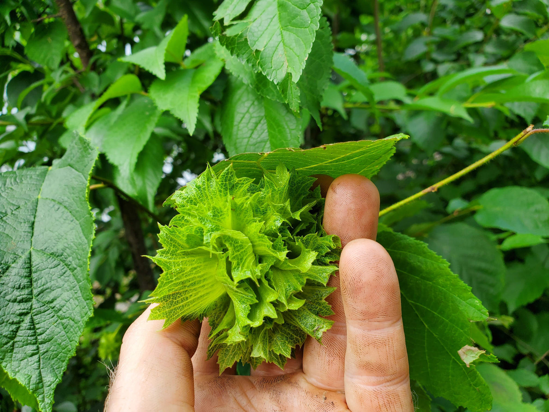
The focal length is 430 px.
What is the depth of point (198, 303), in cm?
16.9
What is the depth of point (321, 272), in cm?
16.2
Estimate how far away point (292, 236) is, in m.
0.166
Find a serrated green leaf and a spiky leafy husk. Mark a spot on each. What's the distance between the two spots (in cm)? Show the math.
Serrated green leaf: at (318, 159), depth ≈ 16.5 cm
Spiky leafy husk: at (247, 263), depth ≈ 15.5 cm
Offset across the image ≈ 4.7 cm
Depth offset = 16.5 - 15.5 = 1.0 cm
Total distance = sqrt(offset across the image^2 + depth offset^2) = sqrt(4.7^2 + 1.0^2) = 4.8 cm
